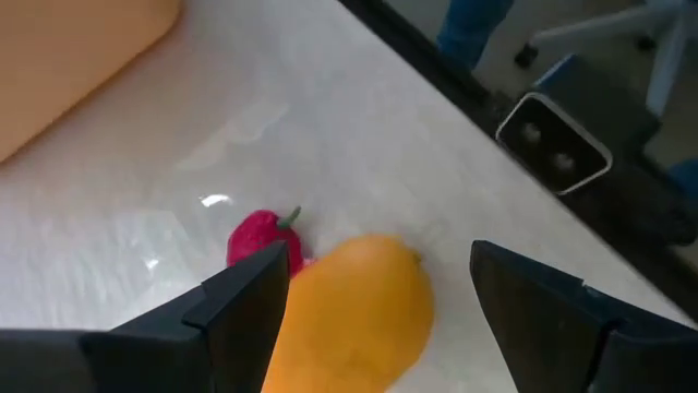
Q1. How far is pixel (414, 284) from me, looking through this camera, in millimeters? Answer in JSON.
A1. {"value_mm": 137}

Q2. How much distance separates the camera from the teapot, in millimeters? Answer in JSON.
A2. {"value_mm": null}

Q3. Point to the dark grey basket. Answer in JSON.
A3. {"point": null}

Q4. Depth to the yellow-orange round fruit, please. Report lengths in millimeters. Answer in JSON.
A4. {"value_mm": 124}

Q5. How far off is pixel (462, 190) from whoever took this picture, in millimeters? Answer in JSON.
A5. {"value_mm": 165}

